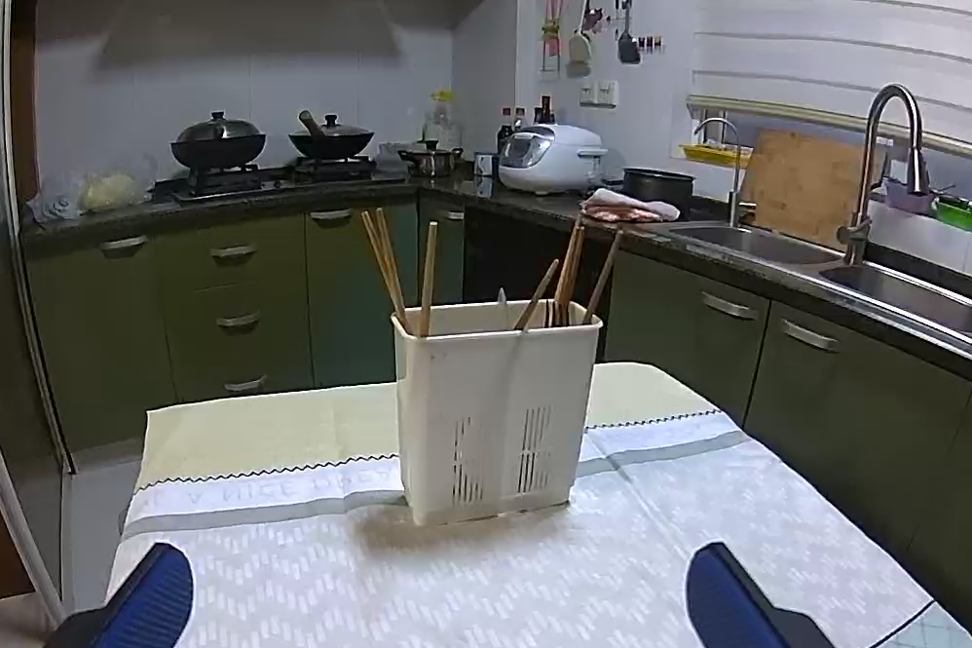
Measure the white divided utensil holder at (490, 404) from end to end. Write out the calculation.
Real span ≈ 16.1 cm
Opposite edges: (495, 302), (507, 511)
Span in the image = √((507 − 495)² + (511 − 302)²) = 209 px
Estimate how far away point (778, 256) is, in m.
1.09
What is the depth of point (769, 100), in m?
1.34
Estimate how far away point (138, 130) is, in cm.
181.3
